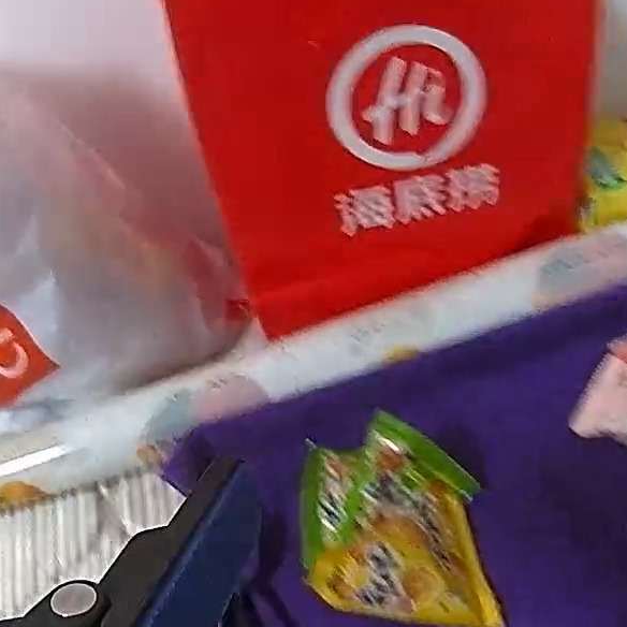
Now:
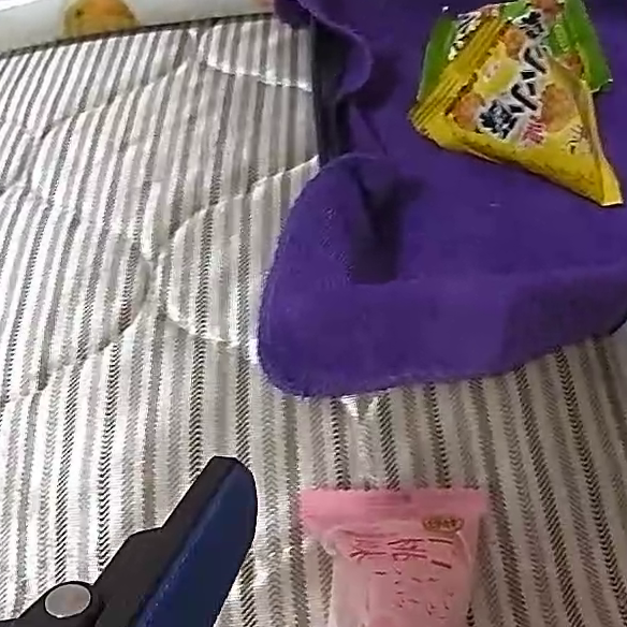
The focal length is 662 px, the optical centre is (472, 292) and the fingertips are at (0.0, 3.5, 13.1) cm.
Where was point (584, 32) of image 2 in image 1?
[438, 461]
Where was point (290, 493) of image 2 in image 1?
out of view
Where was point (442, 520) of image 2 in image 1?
out of view
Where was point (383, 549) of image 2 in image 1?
out of view
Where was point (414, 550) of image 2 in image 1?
out of view
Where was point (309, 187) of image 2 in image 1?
out of view
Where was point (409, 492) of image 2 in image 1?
out of view
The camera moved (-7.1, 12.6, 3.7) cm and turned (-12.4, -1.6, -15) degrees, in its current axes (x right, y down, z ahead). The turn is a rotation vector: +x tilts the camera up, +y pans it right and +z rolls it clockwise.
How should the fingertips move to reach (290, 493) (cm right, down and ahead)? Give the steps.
In image 1: out of view, so can't triangulate
Depth by eye: about 19.2 cm
Right of the camera: about -5.6 cm
Down from the camera: about 6.2 cm
From the fingertips = (right, down, depth) - fingertips = (-5.6, 6.2, 19.2) - (0.0, 3.5, 13.1) = (-5.6, 2.7, 6.1) cm
Would closing now pinch that exact spot? no
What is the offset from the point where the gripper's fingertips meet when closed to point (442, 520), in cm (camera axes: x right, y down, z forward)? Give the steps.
In image 1: out of view, so can't triangulate
Depth by eye: about 17.7 cm
Right of the camera: about -0.8 cm
Down from the camera: about 6.3 cm
From the fingertips = (right, down, depth) - fingertips = (-0.8, 6.3, 17.7) - (0.0, 3.5, 13.1) = (-0.8, 2.8, 4.6) cm
Would closing now pinch that exact spot? no
